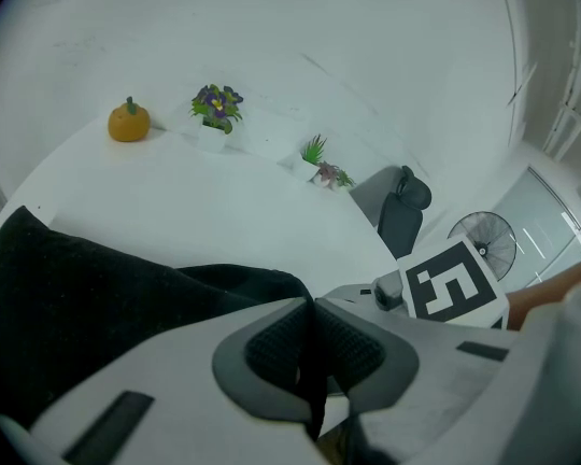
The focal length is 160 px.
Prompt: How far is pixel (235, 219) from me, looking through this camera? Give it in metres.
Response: about 0.282 m

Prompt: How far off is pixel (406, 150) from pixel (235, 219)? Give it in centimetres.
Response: about 75.6 cm

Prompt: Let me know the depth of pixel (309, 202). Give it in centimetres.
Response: about 43.9 cm

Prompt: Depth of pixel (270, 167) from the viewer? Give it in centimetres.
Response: about 46.7 cm

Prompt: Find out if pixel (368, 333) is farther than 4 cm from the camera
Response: yes

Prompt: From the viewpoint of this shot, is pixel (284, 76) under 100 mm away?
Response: no

